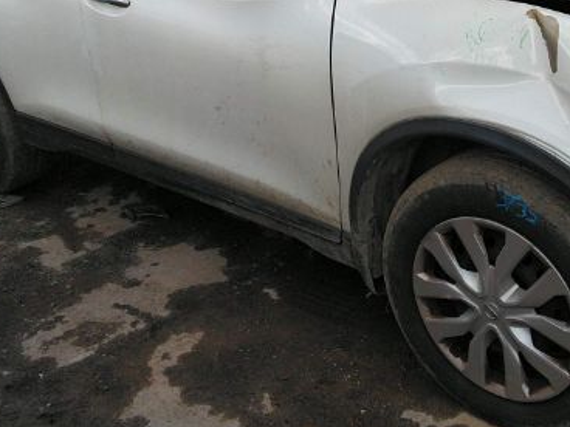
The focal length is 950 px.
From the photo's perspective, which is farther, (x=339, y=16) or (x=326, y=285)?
(x=326, y=285)

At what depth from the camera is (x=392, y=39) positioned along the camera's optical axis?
2.44m

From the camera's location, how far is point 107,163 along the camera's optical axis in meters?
3.75

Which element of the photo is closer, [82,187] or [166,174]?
[166,174]

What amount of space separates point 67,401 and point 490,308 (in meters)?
1.36

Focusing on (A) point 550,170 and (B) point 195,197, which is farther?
(B) point 195,197

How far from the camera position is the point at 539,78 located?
2.15m

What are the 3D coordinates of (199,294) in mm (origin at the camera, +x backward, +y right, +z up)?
(-3504, -301, -285)

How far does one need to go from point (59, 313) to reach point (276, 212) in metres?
0.96

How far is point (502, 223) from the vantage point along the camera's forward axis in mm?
2297

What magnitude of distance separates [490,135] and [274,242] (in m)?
1.67

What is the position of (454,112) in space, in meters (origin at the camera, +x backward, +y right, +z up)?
(-2.31, 0.42, 0.25)

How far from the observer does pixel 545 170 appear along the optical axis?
215 cm

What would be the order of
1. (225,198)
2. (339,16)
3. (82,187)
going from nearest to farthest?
1. (339,16)
2. (225,198)
3. (82,187)

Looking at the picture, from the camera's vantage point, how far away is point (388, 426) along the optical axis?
2.72 metres

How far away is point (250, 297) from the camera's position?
3.44 m

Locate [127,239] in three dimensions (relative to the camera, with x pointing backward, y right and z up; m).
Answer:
(-3.99, -0.63, -0.10)

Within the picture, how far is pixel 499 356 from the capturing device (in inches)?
101

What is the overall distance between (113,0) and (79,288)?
1098mm

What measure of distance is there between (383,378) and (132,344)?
87 cm

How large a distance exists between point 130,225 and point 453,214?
2013 mm

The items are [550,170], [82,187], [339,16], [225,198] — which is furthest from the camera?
[82,187]

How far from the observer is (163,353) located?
319 centimetres
